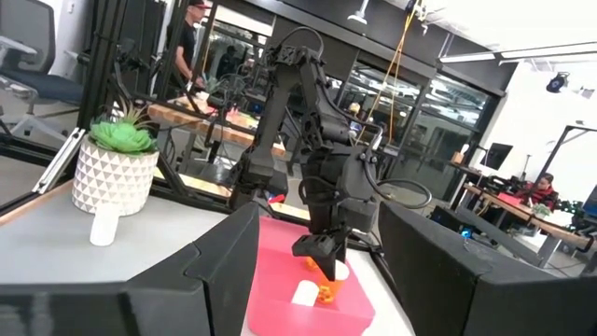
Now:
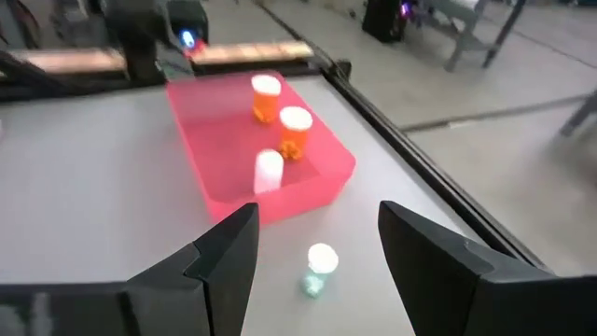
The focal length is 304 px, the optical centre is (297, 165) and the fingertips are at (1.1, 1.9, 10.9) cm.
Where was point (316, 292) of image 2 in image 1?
out of view
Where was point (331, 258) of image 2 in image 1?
out of view
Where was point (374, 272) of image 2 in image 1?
out of view
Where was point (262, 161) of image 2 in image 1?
[303, 284]
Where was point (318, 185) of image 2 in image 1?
[340, 318]
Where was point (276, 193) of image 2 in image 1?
[307, 308]
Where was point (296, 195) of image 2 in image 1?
[321, 318]
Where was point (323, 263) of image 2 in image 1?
out of view
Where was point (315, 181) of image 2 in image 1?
[339, 312]
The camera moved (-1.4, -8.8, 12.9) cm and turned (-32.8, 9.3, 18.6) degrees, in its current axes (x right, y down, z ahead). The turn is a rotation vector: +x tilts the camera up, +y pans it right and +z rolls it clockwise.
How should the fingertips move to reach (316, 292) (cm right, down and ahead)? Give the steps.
Match in image 1: out of view, so can't triangulate
Depth ≈ 30.9 cm
Right of the camera = (x - centre x) * depth / focal length = (316 - 297) * 30.9 / 304 = 1.9 cm
Down from the camera = (y - centre y) * depth / focal length = (292 - 165) * 30.9 / 304 = 12.9 cm
From the fingertips = (right, down, depth) - fingertips = (1.9, 12.9, 30.9) - (1.1, 1.9, 10.9) = (0.8, 11.0, 20.0) cm
If I closed now, would that point be between the fingertips? no
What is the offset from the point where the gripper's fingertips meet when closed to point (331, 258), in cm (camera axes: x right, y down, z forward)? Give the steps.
Match in image 1: out of view, so can't triangulate
Depth ≈ 27.7 cm
Right of the camera = (x - centre x) * depth / focal length = (331 - 297) * 27.7 / 304 = 3.1 cm
Down from the camera = (y - centre y) * depth / focal length = (258 - 165) * 27.7 / 304 = 8.5 cm
From the fingertips = (right, down, depth) - fingertips = (3.1, 8.5, 27.7) - (1.1, 1.9, 10.9) = (2.0, 6.6, 16.8) cm
If I closed now, would that point be between the fingertips? no
